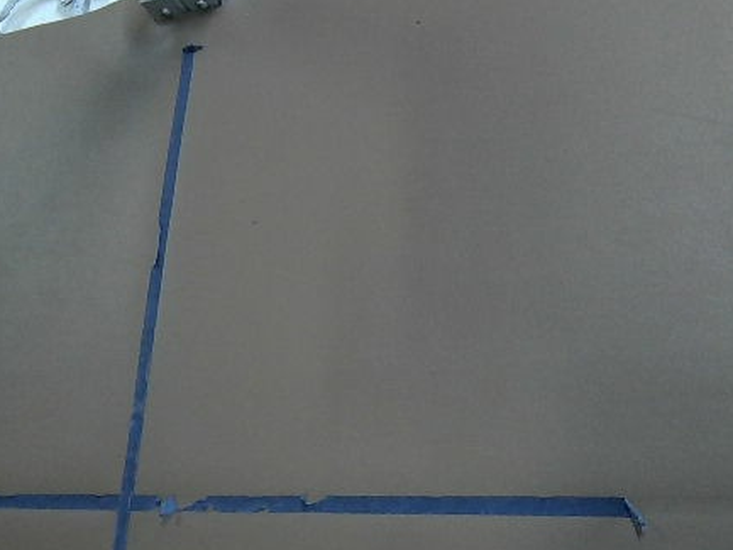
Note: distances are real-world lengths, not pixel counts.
> How far is it from the spot at (610, 537) over to the spot at (498, 237)?
The distance of the spot at (610, 537) from the spot at (498, 237) is about 7.1 in.
> Please tell me the depth of the spot at (117, 266) as seen from the camera.
Looking through the camera, the spot at (117, 266) is about 22.4 in away.
> Of the spot at (254, 259) and the spot at (588, 415), which has the smaller depth?
Measured from the camera, the closer of the spot at (254, 259) and the spot at (588, 415) is the spot at (588, 415).
> Is the spot at (498, 237) more in the foreground than the spot at (610, 537)?
no
> What distance separates the spot at (503, 244) from the spot at (254, 259)?
The actual distance between the spot at (503, 244) and the spot at (254, 259) is close to 6.6 in.
> At what distance from the camera does the spot at (681, 254) appear?
Measured from the camera, the spot at (681, 254) is 16.6 in away.
